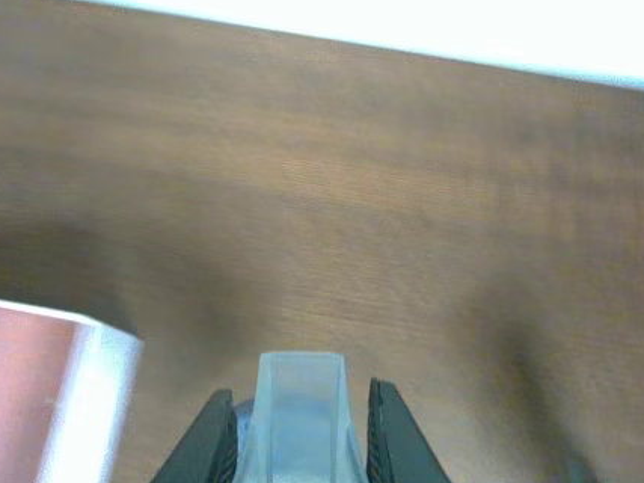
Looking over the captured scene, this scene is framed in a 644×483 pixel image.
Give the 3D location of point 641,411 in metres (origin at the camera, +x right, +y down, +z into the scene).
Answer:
(0.218, 0.116, 0.355)

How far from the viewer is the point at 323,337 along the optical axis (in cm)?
34.5

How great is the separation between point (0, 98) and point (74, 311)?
0.19 meters

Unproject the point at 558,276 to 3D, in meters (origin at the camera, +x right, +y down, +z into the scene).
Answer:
(0.174, 0.026, 0.378)

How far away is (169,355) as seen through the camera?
1.079 feet

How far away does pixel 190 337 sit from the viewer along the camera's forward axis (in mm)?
334

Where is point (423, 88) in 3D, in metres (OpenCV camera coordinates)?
(0.083, -0.128, 0.416)

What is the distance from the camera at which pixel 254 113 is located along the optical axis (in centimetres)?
39.3

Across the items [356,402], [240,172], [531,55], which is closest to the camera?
[356,402]

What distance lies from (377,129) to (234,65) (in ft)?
0.43

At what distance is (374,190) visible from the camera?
1.258 ft

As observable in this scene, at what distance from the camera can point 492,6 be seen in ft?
1.20

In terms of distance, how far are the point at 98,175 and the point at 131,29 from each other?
5.47 inches

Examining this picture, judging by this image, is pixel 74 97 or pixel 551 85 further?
pixel 551 85

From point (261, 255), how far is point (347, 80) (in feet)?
0.55

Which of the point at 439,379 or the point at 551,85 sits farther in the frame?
the point at 551,85

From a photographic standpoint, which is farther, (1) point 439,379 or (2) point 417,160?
(2) point 417,160

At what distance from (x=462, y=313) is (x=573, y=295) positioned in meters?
0.09

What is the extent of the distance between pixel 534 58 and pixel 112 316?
386mm

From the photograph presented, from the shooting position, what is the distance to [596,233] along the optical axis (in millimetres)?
393

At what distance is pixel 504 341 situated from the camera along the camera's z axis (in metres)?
0.36

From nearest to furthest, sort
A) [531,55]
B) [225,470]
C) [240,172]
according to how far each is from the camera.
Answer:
[225,470] < [240,172] < [531,55]

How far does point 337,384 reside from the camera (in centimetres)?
8.0
